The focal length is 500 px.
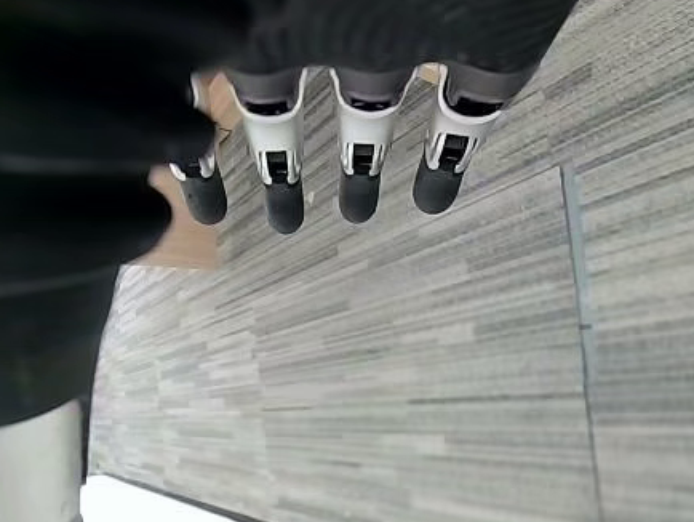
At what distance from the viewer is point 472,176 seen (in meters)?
0.869

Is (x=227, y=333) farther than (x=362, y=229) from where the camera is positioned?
Yes

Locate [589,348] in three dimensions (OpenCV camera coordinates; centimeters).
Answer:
(31.8, 11.9, 72.0)

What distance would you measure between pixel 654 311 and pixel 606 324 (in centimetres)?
5.5

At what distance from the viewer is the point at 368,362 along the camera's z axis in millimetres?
1033

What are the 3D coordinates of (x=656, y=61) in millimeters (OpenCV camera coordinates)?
(355, -227, 686)

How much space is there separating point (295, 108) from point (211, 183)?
68mm

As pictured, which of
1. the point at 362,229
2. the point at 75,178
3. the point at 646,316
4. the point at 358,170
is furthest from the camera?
the point at 362,229

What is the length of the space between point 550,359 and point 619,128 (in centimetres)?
30.6

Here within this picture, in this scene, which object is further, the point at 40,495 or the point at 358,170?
the point at 358,170

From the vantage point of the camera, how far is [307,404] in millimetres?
1185

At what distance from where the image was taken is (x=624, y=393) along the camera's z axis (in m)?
0.685

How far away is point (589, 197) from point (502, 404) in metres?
0.317

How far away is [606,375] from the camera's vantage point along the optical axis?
701 millimetres

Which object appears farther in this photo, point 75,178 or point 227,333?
point 227,333

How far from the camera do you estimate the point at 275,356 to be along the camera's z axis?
130.1 centimetres

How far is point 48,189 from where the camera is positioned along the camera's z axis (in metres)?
0.047

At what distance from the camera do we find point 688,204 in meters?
0.653

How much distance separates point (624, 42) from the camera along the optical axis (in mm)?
715

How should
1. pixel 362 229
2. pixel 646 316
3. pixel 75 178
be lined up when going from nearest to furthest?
pixel 75 178
pixel 646 316
pixel 362 229

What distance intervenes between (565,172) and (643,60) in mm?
145

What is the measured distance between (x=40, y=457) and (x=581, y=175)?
78.2 cm

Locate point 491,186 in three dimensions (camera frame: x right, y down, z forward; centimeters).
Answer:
(21.7, -11.0, 84.2)
